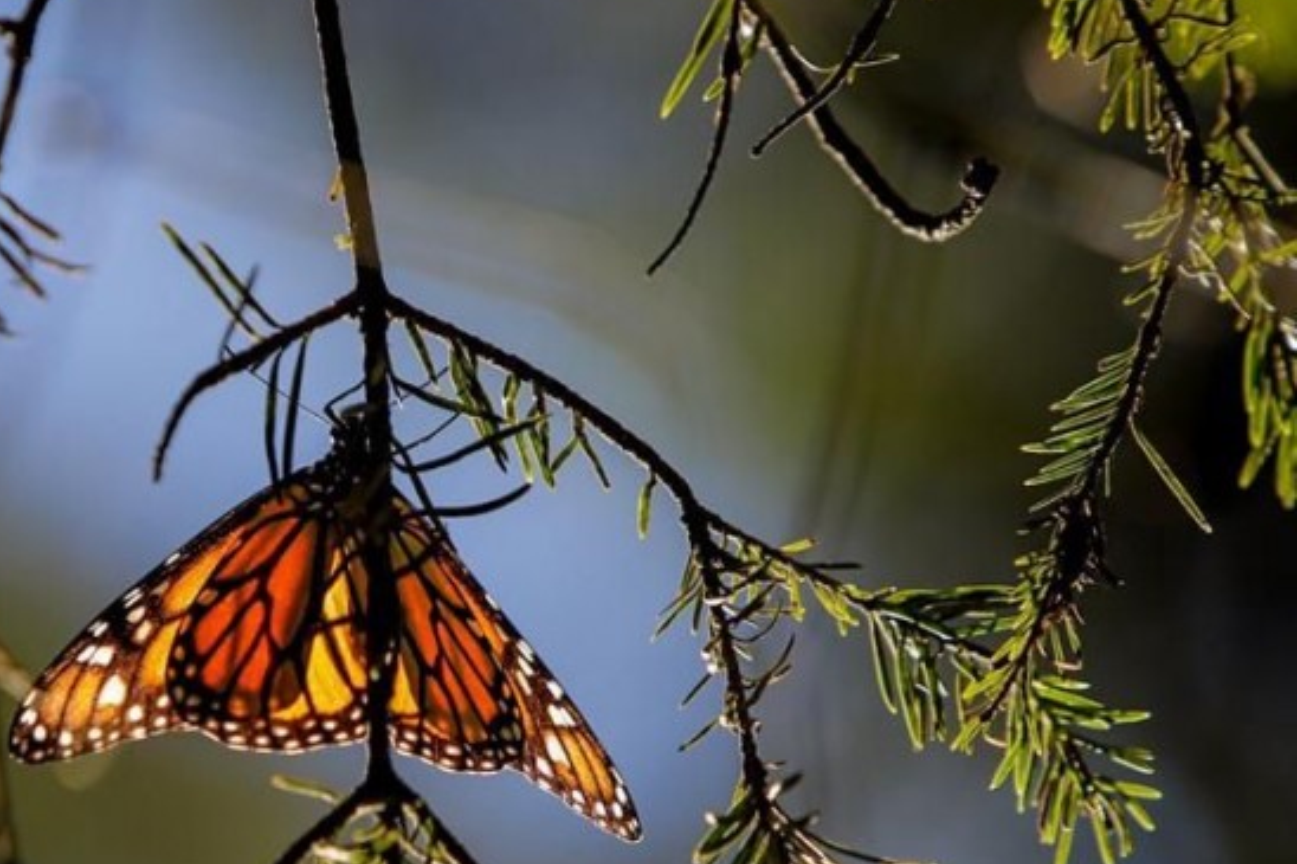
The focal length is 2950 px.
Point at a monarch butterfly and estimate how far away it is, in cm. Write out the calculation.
Position in the image: (313, 654)
Edge pixels: (91, 626), (559, 682)
Apparent span = √((559 - 91)² + (682 - 626)²) = 471 px
True span ≈ 6.6 cm
Distance from the camera = focal length · true span / apparent span = 2950 · 6.6 / 471 = 41.3 cm
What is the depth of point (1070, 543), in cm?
38.9
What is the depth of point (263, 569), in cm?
41.3
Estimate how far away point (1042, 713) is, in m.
0.406
